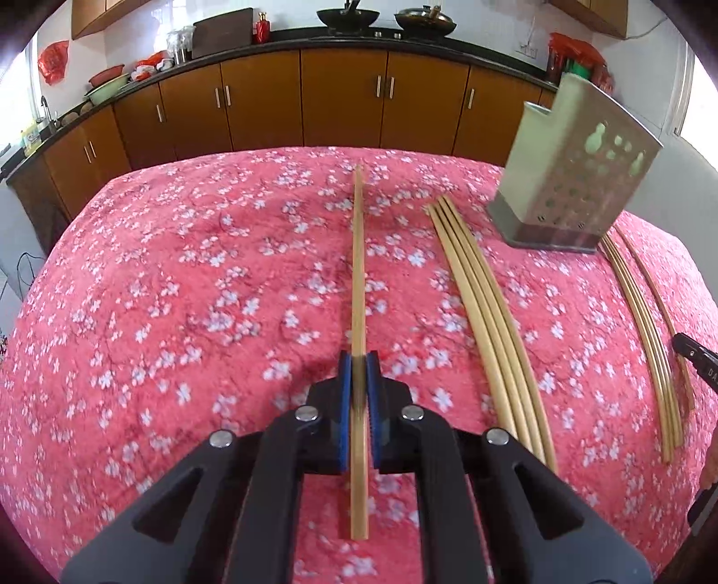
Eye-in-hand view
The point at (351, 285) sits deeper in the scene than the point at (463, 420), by 4.4cm.
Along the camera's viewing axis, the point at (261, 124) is 111.0cm out.
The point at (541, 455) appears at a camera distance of 9.6cm.
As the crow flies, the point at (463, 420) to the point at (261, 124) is 143.0cm.
